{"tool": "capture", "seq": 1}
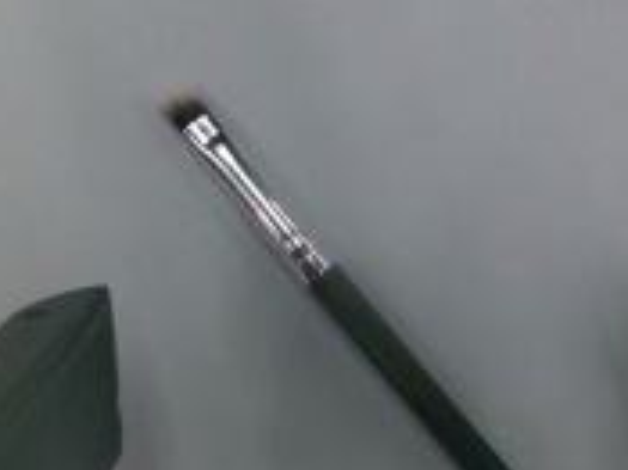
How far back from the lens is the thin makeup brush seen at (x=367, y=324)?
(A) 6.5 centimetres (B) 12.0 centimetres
B

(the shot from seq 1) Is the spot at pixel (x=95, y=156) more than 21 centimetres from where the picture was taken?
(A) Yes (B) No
B

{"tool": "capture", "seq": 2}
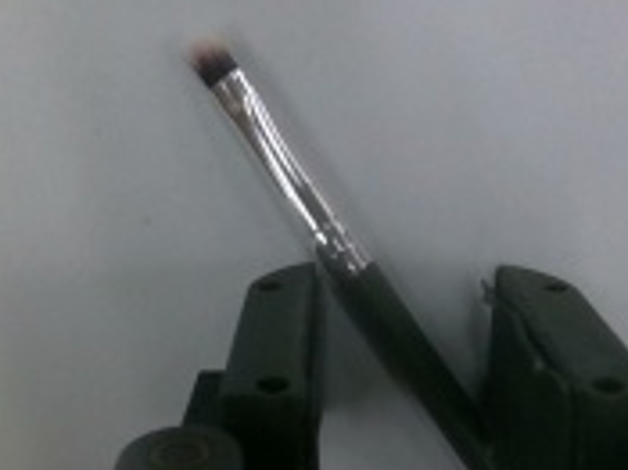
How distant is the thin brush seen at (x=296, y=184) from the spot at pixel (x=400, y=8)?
2.6 centimetres

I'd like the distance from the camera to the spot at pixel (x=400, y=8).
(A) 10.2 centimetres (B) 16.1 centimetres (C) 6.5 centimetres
A

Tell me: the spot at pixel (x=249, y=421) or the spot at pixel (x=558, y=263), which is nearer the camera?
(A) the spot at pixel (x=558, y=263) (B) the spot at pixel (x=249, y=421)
B

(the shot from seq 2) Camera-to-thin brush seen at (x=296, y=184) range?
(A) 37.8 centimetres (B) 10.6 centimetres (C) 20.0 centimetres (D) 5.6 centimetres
B

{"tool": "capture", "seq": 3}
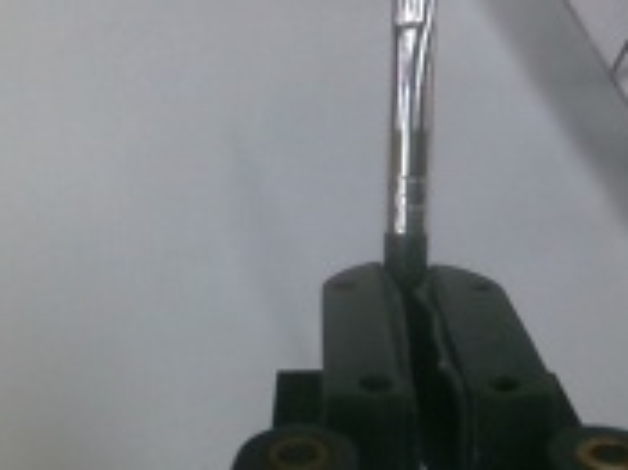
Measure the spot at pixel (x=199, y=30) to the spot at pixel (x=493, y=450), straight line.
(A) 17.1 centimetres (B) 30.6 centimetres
A

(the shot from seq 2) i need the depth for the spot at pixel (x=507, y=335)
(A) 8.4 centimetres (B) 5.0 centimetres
A

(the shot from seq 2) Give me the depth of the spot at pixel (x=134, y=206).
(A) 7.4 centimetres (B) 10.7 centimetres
B

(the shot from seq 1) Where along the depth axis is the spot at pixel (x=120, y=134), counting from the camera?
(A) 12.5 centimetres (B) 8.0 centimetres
A

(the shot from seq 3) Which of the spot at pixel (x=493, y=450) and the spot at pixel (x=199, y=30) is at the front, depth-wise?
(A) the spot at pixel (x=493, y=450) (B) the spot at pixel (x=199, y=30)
A

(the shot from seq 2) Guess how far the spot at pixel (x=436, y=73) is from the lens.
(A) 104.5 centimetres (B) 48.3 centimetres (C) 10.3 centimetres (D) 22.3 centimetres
C

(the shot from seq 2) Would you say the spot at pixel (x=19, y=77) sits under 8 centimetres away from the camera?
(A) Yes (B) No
B

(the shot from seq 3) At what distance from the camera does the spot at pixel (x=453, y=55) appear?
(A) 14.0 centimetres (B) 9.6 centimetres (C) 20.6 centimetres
C

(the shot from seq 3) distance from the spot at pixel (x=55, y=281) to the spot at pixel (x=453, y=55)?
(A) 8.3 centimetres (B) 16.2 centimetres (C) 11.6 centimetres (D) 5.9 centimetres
C

